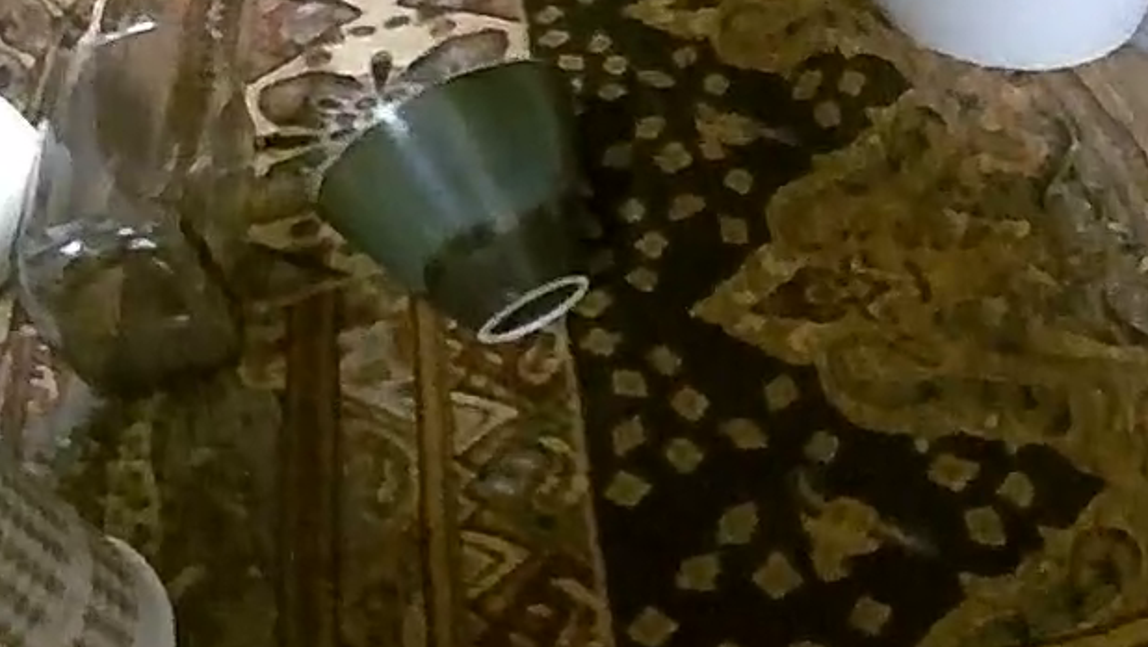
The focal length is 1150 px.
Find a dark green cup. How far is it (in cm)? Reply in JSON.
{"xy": [457, 188], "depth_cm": 27.5}
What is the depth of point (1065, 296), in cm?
29.2
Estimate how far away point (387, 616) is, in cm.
26.1
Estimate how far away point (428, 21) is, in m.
0.403
